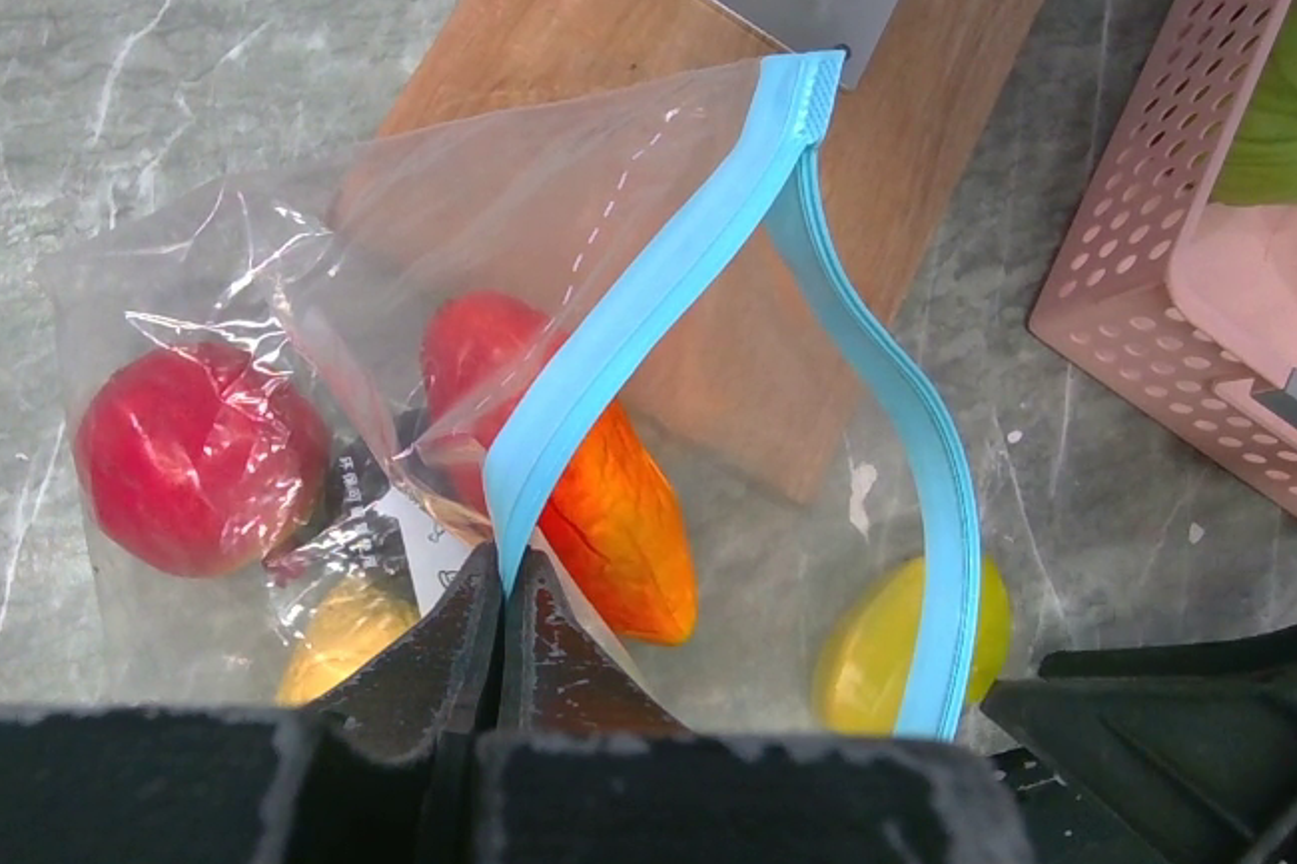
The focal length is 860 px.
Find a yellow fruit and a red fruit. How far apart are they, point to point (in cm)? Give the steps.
Yellow fruit: pixel (868, 647), depth ≈ 31.7 cm
Red fruit: pixel (204, 439), depth ≈ 25.2 cm
Gap across the image ≈ 23.1 cm
Depth gap = 31.7 - 25.2 = 6.5 cm
Total distance = √(gap across the image² + depth gap²) = √(23.1² + 6.5²) = 24.0 cm
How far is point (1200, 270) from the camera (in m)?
0.416
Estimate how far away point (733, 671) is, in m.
0.349
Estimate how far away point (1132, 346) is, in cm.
35.6
